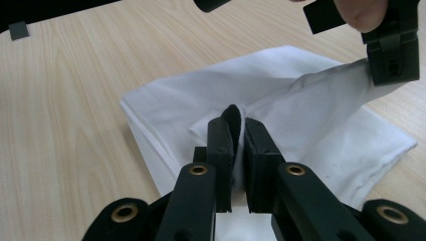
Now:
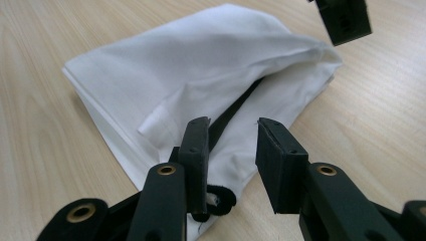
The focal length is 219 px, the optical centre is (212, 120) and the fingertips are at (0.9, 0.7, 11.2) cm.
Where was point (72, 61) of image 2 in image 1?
[130, 92]
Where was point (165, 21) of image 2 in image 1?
[222, 60]
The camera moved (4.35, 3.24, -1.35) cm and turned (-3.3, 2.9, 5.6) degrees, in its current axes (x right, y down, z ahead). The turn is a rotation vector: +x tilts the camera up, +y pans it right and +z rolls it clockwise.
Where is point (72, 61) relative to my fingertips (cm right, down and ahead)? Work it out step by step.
Same point in image 1: (130, 92)
Lens distortion: small
With the camera's turn undone = (130, 92) rotated by (3.3, -2.9, -5.6) degrees = (113, 87)
Parallax in x = 113 - 72 = 41 px
Pixels from centre = 113 - 212 = -99 px
Depth = (focal length * move right - pixels from centre * move ahead) / parallax = (219 * 4.35 - (-99) * (-1.35)) / 41 = (952.65 - 133.65) / 41 = 819 / 41 = 20.0 cm
Right of the camera = (x - centre x) * depth / focal length = (72 - 212) * 20.0 / 219 = -12.8 cm
Down from the camera = (y - centre y) * depth / focal length = (61 - 120) * 20.0 / 219 = -5.4 cm
Offset = (right, down, depth) - fingertips = (-12.8, -5.4, 20.0) - (0.9, 0.7, 11.2) = (-13.7, -6.1, 8.8) cm
If I closed now, would that point be between the fingertips? no
